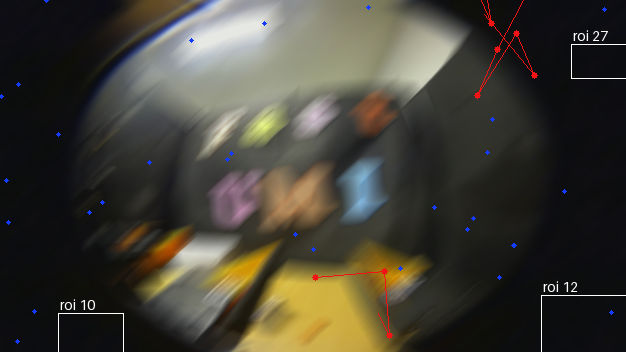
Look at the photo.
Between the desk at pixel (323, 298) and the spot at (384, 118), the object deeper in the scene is the spot at (384, 118).
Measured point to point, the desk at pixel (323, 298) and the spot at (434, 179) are 35.9 inches apart.
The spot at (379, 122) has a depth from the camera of 35.3 inches.
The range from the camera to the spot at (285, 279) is 26.5 inches.
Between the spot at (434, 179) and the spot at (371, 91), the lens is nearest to the spot at (434, 179).
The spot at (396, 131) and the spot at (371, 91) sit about 19.9 inches from each other.
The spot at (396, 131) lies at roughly 33.3 inches from the camera.
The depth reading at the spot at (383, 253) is 28.0 inches.
